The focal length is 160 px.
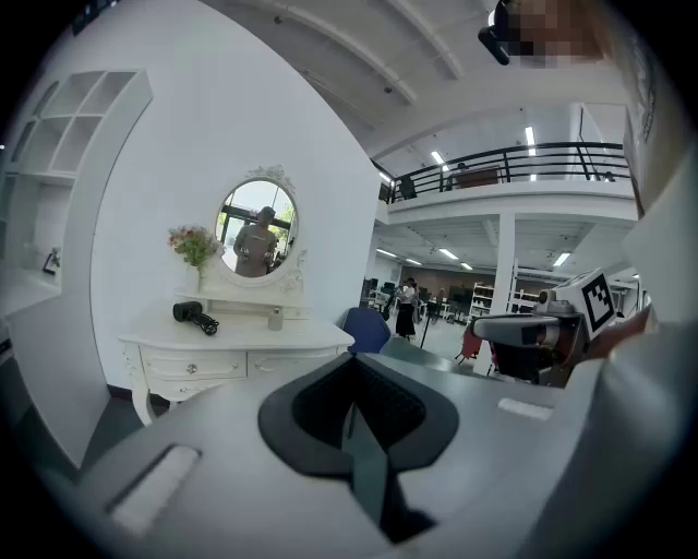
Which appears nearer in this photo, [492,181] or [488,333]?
[488,333]

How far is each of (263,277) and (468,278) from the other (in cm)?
622.0

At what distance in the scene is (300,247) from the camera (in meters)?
0.966

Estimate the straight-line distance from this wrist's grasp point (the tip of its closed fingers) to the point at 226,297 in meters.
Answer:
0.846

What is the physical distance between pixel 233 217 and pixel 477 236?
170.54 inches

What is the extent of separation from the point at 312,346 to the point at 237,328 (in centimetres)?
33.2

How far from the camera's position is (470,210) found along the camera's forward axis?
2241mm

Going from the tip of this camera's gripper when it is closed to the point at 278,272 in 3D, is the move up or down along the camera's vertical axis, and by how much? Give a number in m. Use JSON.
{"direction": "up", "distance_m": 0.078}

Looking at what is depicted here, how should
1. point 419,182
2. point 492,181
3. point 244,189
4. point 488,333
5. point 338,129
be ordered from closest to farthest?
point 488,333 → point 244,189 → point 338,129 → point 492,181 → point 419,182

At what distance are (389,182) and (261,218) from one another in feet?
12.113

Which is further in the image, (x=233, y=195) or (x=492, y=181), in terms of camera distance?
(x=492, y=181)

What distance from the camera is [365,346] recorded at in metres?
1.218

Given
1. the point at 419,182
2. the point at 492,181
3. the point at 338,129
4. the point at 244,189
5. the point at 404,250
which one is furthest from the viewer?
the point at 404,250

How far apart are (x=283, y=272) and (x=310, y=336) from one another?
420 millimetres

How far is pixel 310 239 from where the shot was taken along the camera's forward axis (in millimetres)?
1005

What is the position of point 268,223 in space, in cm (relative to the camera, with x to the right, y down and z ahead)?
(-47.4, -30.7, 86.0)

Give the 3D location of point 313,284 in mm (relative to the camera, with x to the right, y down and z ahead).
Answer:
(-251, 51, 1067)

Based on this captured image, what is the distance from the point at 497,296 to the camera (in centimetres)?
177.7

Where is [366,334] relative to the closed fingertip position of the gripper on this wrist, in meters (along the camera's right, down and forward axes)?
(0.113, 0.401, 1.132)

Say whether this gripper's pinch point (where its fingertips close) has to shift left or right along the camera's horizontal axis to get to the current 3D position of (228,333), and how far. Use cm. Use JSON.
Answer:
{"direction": "left", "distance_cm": 48.2}

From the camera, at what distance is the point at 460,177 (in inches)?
101.90

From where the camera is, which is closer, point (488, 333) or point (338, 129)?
point (488, 333)

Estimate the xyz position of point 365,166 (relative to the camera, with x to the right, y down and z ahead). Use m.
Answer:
(0.122, -0.942, 1.247)

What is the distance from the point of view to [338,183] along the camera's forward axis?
3.551 ft

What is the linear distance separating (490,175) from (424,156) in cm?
303.9

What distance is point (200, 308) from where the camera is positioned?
0.541 metres

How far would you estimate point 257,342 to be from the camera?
1.769 feet
